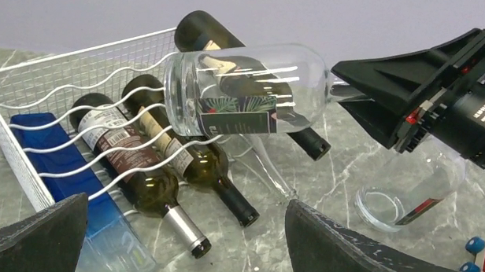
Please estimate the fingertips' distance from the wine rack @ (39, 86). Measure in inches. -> 15.3
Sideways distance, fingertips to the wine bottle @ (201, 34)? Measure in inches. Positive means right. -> 0.2
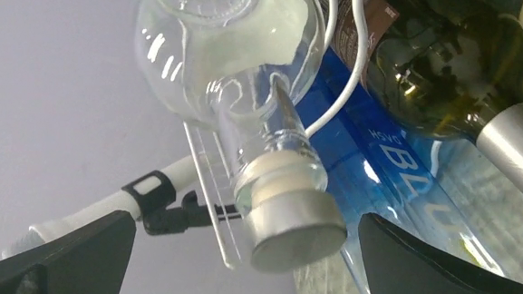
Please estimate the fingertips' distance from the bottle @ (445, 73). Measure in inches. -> 4.7
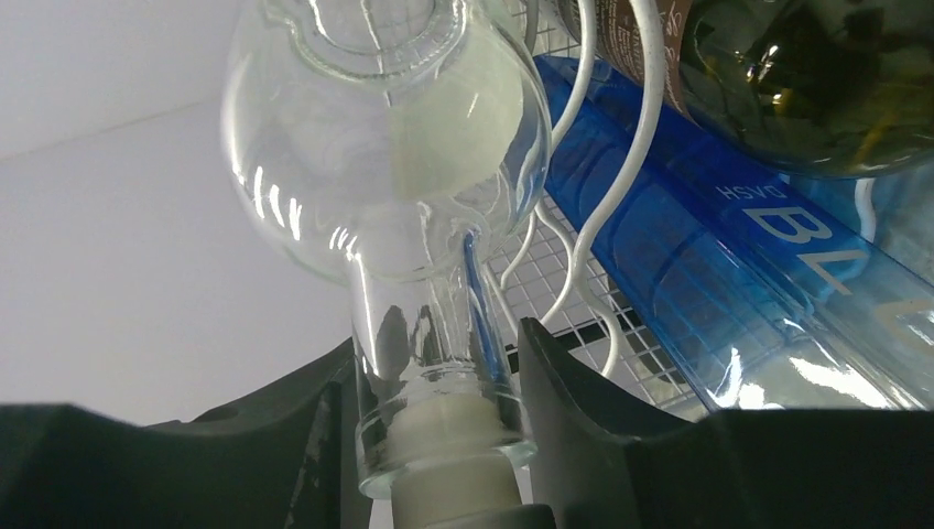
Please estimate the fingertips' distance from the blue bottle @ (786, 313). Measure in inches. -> 3.9
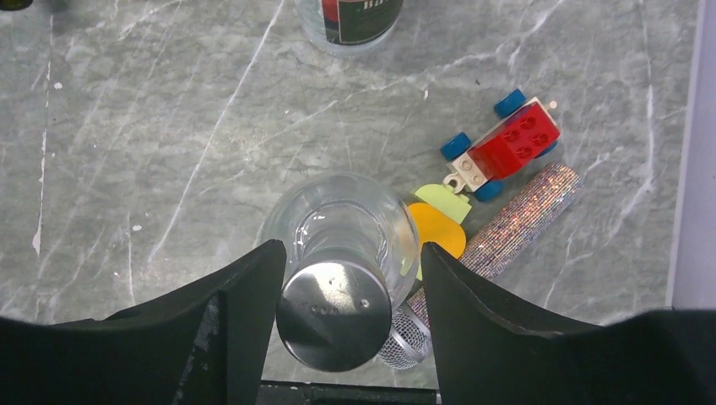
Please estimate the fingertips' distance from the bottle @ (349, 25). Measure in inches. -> 7.4
